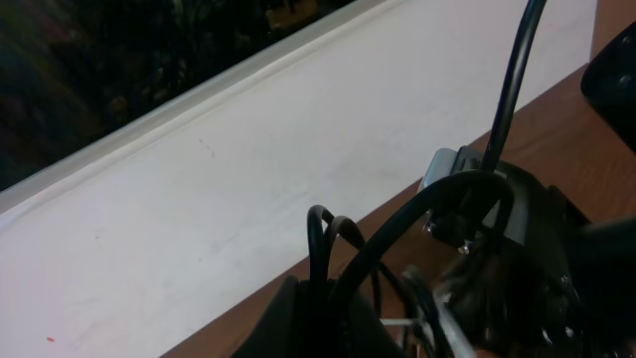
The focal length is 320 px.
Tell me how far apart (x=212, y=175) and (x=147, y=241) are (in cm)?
14.4

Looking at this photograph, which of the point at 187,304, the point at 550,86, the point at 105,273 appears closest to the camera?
the point at 105,273

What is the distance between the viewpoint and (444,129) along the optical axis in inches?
26.88

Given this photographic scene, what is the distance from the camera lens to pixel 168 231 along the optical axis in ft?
1.66

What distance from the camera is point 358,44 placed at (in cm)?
51.0

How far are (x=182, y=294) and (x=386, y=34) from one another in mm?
566

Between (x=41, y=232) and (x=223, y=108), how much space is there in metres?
0.29

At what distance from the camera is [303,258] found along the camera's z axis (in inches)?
26.06

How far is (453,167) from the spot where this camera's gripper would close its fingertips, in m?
0.11

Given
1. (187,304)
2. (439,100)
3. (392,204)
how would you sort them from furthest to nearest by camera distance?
(392,204), (439,100), (187,304)

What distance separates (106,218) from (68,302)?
0.16 m

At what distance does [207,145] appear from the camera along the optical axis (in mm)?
475

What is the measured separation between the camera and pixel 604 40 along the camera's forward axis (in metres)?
0.76

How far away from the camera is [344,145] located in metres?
0.58

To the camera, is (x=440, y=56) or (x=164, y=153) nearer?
(x=164, y=153)

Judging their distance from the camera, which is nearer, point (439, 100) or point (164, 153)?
point (164, 153)

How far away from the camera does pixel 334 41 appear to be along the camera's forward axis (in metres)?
0.49

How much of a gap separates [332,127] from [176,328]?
468 millimetres

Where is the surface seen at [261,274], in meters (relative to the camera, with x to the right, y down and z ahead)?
(-0.115, 0.187, 0.633)

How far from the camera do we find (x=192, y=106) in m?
0.45

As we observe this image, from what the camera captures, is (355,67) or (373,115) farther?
(373,115)

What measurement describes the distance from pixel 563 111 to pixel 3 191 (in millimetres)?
1024

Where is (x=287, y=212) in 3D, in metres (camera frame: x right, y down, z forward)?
(-0.060, 0.060, 0.594)

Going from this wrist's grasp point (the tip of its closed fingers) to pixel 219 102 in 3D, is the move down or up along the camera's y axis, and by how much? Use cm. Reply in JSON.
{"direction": "up", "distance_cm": 14.2}

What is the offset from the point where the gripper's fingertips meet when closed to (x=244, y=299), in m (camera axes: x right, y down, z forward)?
(-0.148, 0.203, 0.540)

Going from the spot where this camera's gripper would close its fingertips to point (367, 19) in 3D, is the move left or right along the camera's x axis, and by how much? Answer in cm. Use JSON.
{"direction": "right", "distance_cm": 7.3}

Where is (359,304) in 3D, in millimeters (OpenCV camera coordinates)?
(9, 29, 74)
